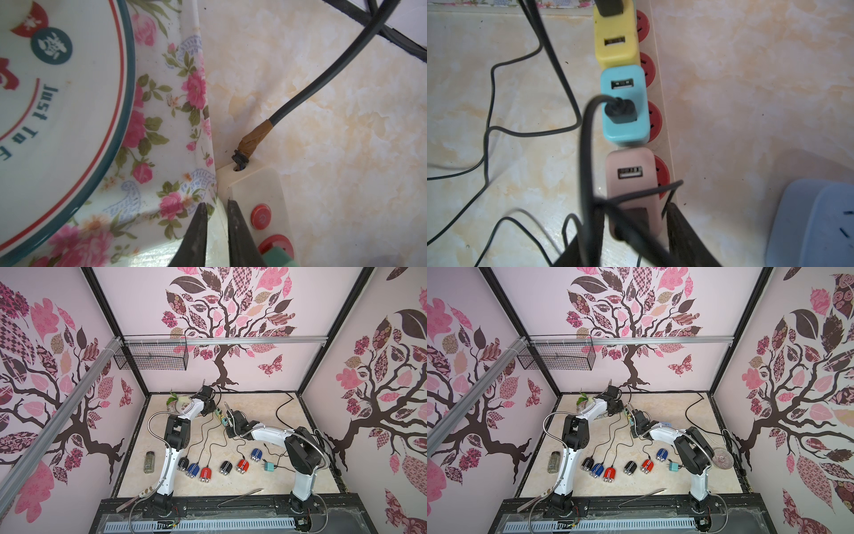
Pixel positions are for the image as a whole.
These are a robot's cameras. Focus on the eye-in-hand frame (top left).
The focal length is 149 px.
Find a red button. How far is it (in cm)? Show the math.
Pixel: (260, 217)
Edge pixels: (261, 203), (261, 229)
Apparent size = 229 - 203 = 26 px
Actual size ≈ 1.7 cm
Depth = focal length · actual size / apparent size = 149 · 1.7 / 26 = 9.7 cm
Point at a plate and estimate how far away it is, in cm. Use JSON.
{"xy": [58, 115], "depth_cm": 8.3}
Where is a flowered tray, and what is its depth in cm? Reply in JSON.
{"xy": [166, 143], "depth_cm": 10.9}
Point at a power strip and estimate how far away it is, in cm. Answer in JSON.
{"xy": [254, 185], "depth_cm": 10.4}
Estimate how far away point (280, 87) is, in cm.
14.3
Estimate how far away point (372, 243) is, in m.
0.196
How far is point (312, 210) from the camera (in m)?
0.161
